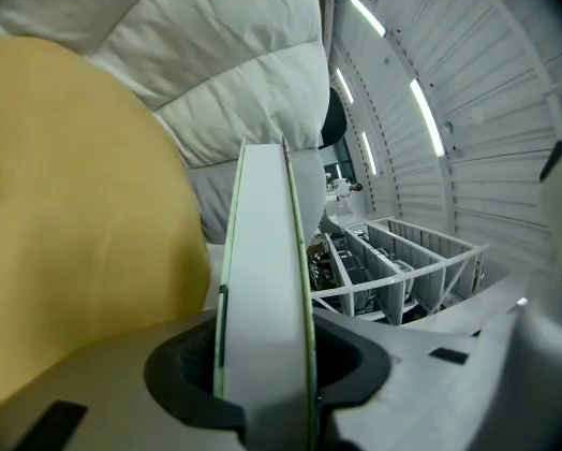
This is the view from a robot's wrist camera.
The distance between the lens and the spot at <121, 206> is 11.2 centimetres.
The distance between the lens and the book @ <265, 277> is 9.3 centimetres.
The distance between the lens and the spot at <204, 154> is 24.9 centimetres.
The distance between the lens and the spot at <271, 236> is 10.4 centimetres.
